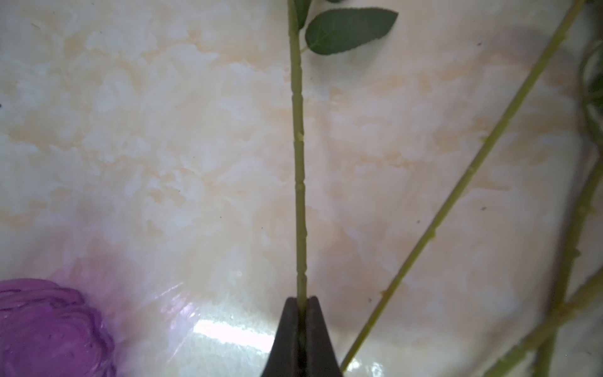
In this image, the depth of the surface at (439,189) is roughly 11.0 centimeters.
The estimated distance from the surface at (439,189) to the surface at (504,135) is 4.2 centimeters.
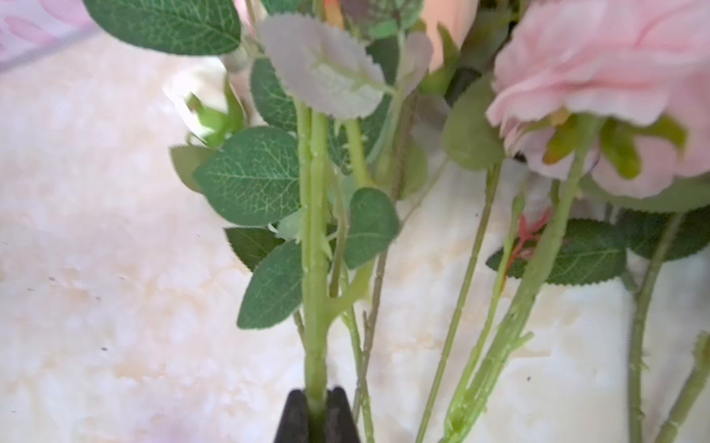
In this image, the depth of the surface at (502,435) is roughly 18.9 centimeters.
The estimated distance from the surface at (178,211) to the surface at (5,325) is 22.5 centimeters.
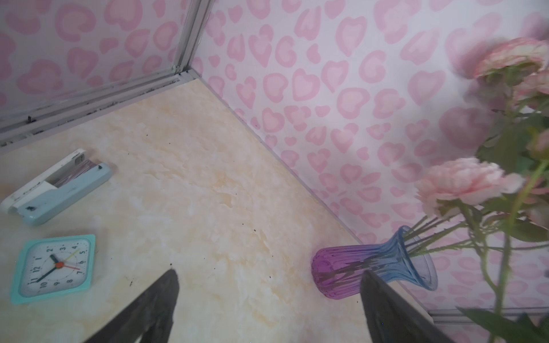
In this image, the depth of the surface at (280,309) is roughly 37.9 centimeters.
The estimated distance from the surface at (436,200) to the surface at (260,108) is 45.9 centimeters.
